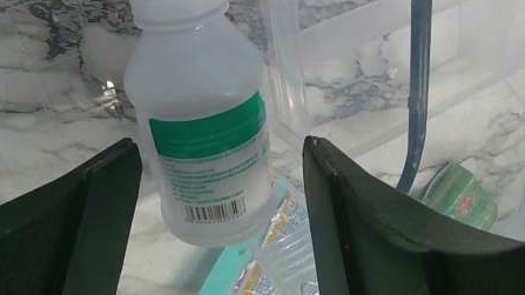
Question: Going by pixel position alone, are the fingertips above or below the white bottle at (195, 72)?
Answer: Below.

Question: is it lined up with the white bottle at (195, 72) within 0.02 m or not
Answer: No.

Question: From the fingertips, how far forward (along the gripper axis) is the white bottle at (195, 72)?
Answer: About 6 mm.

